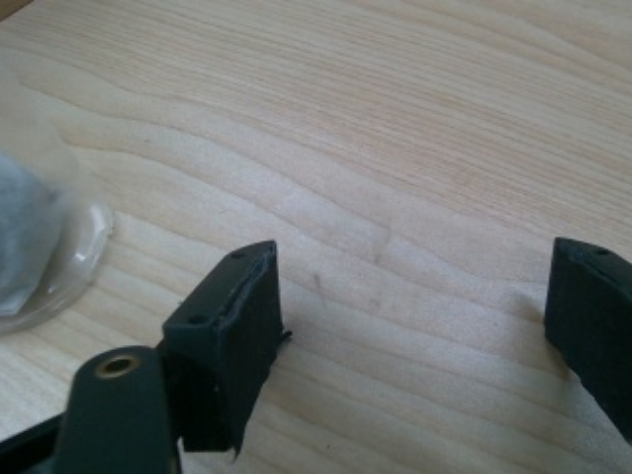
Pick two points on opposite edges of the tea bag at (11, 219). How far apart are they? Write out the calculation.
Physical size ≈ 3.8 cm
Edges: (11, 160), (11, 315)
Size in the image = 315 - 160 = 155 px
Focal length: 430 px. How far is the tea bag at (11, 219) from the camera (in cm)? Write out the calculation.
Distance = focal length * physical size / size in the image = 430 * 3.8 / 155 = 10.5 cm
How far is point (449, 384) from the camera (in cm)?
9.9
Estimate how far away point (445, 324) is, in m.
0.106
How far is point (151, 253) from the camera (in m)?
0.116
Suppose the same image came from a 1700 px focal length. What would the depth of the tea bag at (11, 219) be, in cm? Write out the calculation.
Distance = focal length * physical size / size in the image = 1700 * 3.8 / 155 = 41.7 cm
